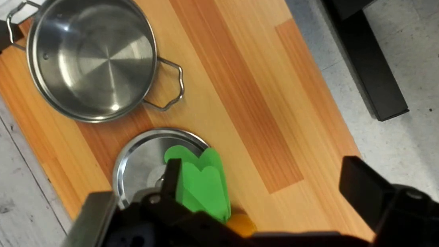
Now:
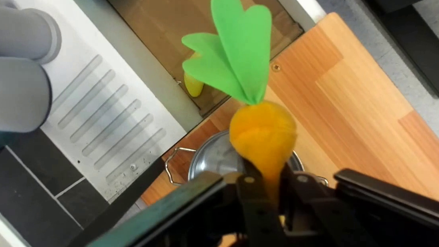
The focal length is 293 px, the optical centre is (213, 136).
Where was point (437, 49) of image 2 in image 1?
[382, 68]
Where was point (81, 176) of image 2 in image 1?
out of view
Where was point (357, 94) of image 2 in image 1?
out of view
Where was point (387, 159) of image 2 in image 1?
[254, 66]
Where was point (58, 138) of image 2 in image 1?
out of view
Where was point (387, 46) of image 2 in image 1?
[339, 56]
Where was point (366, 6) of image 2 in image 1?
[326, 11]
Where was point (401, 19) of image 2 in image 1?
[355, 31]
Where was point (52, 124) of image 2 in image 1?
out of view
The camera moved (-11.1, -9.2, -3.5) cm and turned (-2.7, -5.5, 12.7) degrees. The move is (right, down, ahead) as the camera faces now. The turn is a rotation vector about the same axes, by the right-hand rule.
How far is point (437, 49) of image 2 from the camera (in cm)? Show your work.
In image 1: (382, 68)
Lens distortion: small
With the camera's turn undone = (382, 68) rotated by (2.7, 5.5, -12.7) degrees = (402, 7)
Disparity in y = 7 - 49 = -42 px
Pixels from centre = 7 - 136 = -129 px
Depth = (focal length * move down - pixels from centre * move ahead) / disparity = (293 * (-9.2) - (-129) * (-3.5)) / (-42) = (-2695.6 - 451.5) / (-42) = -3147.1 / (-42) = 74.9 cm
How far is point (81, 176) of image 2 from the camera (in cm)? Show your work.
In image 1: out of view, so can't triangulate
Depth by eye ≈ 30.6 cm
